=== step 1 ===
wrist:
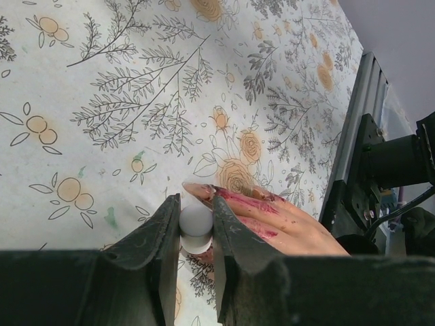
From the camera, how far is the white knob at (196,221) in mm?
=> About 125 mm
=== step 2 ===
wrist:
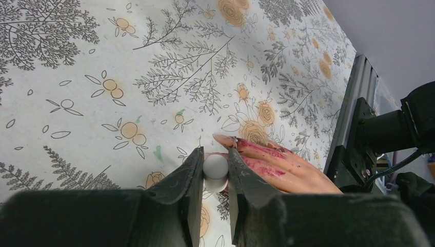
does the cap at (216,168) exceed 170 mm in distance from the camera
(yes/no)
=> No
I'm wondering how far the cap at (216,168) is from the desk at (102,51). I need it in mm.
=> About 125 mm
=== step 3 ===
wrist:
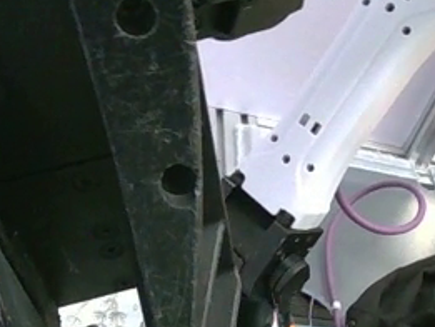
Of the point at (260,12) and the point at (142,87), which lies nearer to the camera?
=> The point at (142,87)
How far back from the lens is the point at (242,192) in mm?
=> About 515 mm
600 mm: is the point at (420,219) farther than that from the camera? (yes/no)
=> Yes
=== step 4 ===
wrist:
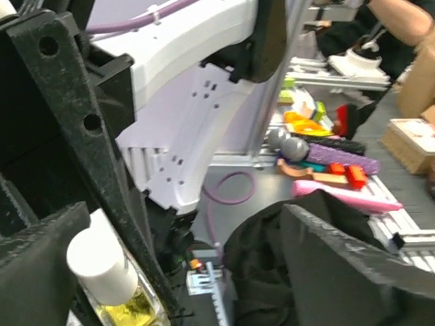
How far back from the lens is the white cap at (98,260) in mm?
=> About 111 mm
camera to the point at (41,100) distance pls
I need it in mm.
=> About 159 mm
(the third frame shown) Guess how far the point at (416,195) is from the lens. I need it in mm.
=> About 819 mm
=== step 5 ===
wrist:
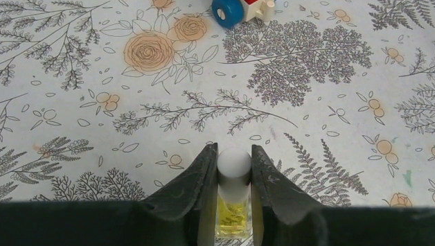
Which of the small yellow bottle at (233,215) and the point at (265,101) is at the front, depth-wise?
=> The small yellow bottle at (233,215)
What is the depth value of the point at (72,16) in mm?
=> About 251 mm
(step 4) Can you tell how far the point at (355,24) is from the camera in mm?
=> About 1508 mm
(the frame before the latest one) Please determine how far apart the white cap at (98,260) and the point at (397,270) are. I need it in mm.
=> About 77 mm
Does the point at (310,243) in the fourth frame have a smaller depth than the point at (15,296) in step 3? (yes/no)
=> Yes
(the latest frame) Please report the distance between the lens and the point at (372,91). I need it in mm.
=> About 238 mm
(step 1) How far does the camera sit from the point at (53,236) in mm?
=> About 134 mm
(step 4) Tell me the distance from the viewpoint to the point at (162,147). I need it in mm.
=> About 893 mm
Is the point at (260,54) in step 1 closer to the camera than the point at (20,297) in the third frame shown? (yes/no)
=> No
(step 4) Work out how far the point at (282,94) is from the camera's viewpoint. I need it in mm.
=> About 1163 mm
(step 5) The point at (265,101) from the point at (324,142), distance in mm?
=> About 54 mm
